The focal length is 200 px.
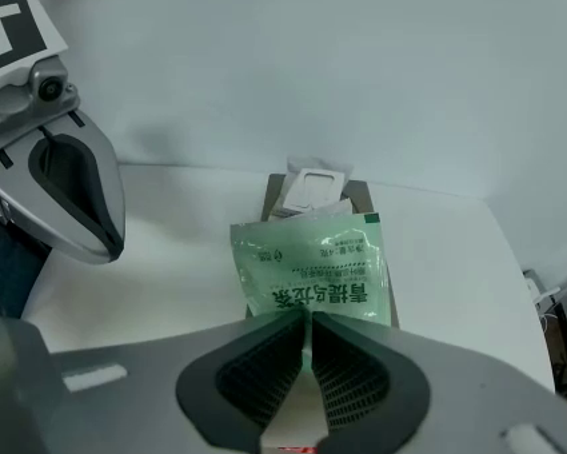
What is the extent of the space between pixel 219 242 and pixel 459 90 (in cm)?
38.0

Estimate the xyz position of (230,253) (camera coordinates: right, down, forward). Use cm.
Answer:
(-6.7, 3.3, 25.3)

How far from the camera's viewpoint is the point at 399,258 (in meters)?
0.243

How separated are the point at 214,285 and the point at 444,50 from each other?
0.391m

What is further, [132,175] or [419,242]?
[132,175]

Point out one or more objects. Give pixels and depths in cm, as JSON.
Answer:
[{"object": "green packet", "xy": [319, 267], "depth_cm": 11.2}]

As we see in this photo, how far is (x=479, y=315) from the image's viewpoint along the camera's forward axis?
18.6 centimetres

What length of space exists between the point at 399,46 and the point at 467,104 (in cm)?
13.3

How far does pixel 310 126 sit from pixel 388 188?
17.5 centimetres

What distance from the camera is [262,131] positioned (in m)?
0.279

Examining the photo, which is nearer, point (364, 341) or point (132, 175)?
point (364, 341)

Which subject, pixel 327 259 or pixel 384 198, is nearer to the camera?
pixel 327 259

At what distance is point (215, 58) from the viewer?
199 mm

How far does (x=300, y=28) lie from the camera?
0.534ft

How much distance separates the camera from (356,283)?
10.6 centimetres

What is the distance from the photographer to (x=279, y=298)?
11.5 centimetres

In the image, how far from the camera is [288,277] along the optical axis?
0.116 metres

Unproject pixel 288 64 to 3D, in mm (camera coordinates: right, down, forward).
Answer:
(0, -191, 198)
